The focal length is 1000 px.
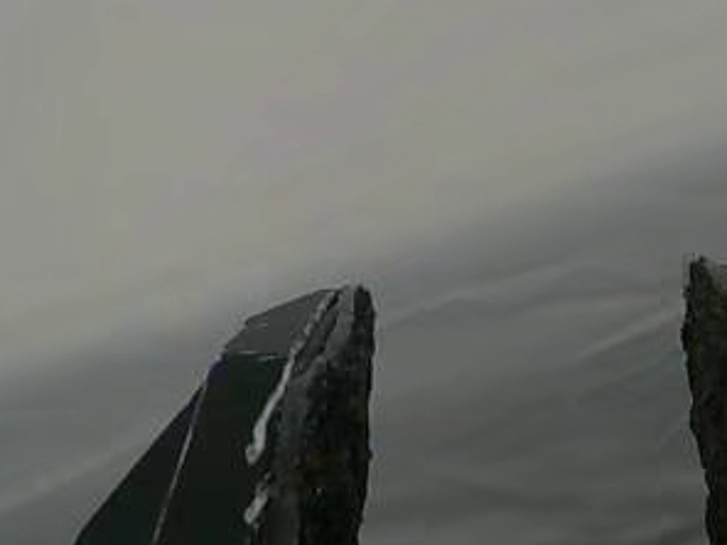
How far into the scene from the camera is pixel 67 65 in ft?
0.856

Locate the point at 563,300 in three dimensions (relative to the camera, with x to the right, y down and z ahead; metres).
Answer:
(0.045, 0.007, 0.224)

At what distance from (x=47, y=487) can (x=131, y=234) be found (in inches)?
2.61

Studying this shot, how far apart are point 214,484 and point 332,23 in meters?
0.188

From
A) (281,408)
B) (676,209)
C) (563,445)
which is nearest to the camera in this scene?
(281,408)

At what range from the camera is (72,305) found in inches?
8.90

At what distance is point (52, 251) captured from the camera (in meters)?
0.231

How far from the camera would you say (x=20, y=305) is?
0.750ft

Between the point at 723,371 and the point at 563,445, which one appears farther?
the point at 563,445

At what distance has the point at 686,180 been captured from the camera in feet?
0.692

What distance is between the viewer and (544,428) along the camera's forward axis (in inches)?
9.81

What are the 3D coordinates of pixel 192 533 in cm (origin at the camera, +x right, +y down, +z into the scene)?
(-1.1, 1.8, 6.9)

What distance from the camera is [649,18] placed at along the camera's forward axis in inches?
8.67

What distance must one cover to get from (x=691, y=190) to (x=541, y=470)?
88 mm

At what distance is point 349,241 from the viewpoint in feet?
0.716

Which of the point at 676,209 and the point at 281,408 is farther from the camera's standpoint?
the point at 676,209

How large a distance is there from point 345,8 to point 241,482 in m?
0.191

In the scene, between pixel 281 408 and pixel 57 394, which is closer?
pixel 281 408

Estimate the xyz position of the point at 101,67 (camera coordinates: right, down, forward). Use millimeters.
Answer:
(-66, -52, 257)

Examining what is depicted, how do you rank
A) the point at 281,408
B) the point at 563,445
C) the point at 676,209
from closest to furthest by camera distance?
the point at 281,408 < the point at 676,209 < the point at 563,445

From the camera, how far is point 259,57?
0.802ft

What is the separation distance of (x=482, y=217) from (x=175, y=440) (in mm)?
147

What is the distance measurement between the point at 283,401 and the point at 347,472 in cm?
1.8
